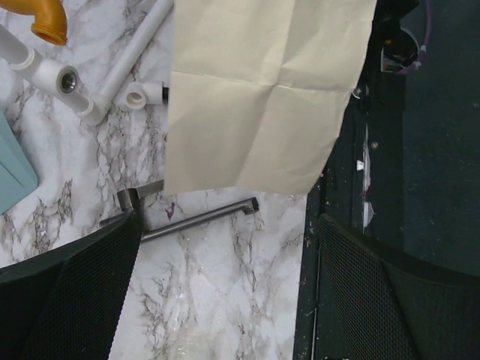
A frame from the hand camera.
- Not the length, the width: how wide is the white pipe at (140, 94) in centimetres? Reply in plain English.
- My estimate is 3.7 centimetres.
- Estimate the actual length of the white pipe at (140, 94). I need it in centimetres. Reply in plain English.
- I'd guess 5.7 centimetres.
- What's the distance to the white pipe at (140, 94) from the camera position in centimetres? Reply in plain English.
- The depth is 44.8 centimetres.
